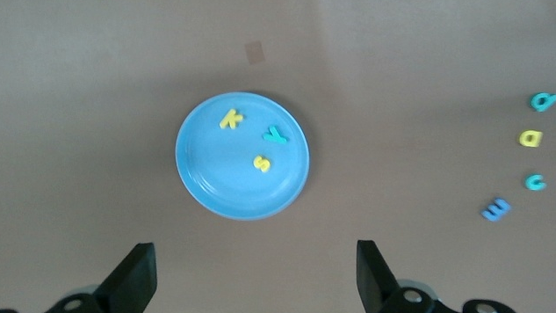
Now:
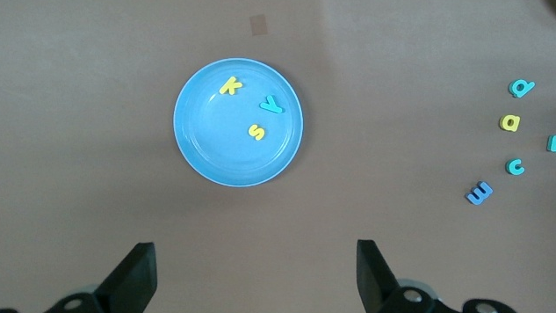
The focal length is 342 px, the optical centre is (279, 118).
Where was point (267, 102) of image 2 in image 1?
[270, 133]
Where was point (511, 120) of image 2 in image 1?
[531, 136]
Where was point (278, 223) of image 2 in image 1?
[290, 248]
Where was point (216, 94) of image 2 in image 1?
[217, 127]
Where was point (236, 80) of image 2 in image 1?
[236, 112]
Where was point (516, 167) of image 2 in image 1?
[536, 182]
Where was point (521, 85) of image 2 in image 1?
[542, 99]
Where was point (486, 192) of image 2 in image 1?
[503, 209]
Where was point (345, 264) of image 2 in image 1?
hidden
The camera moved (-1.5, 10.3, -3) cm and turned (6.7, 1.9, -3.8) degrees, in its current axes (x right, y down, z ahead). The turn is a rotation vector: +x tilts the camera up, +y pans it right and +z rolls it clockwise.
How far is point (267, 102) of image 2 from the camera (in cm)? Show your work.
Match in image 1: (270, 133)
Lens distortion: small
With the camera's turn undone = (270, 133) rotated by (-6.7, -1.9, 3.8) degrees = (256, 172)
Parallax in y = 172 - 102 = 70 px
Pixels from centre = 172 - 118 = 54 px
Depth = (focal length * move down - pixels from centre * move ahead) / parallax = (342 * 10.3 - 54 * (-3)) / 70 = (3522.6 - (-162)) / 70 = 3684.6 / 70 = 52.6 cm
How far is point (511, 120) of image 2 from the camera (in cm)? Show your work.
Match in image 1: (531, 136)
Lens distortion: small
With the camera's turn undone = (531, 136) rotated by (-6.7, -1.9, 3.8) degrees = (515, 192)
Parallax in y = 192 - 120 = 72 px
Pixels from centre = 192 - 118 = 74 px
Depth = (focal length * move down - pixels from centre * move ahead) / parallax = (342 * 10.3 - 74 * (-3)) / 72 = (3522.6 - (-222)) / 72 = 3744.6 / 72 = 52.0 cm
